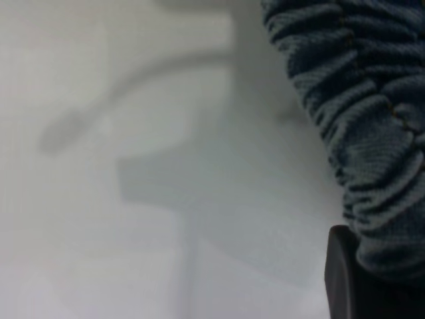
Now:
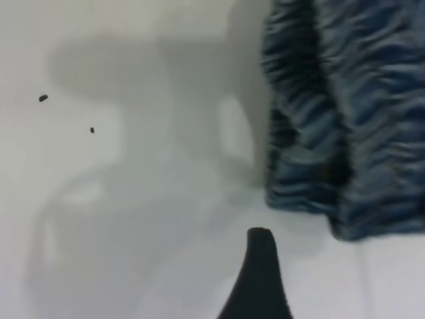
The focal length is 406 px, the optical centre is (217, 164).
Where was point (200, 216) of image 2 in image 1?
out of view
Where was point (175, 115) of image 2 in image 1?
out of view
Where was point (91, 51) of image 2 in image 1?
out of view
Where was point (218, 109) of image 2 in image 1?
out of view
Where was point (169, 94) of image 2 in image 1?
out of view
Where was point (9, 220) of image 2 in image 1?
out of view
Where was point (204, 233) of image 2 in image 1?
out of view
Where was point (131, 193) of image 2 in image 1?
out of view
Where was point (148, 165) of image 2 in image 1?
out of view
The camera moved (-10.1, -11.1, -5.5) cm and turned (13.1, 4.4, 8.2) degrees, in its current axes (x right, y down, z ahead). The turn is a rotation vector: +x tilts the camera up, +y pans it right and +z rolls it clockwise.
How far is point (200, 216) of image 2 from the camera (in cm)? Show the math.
Same point in image 1: out of view, so can't triangulate
Estimated depth: about 29.2 cm
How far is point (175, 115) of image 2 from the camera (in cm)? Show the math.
Same point in image 1: out of view, so can't triangulate
Estimated depth: about 29.0 cm
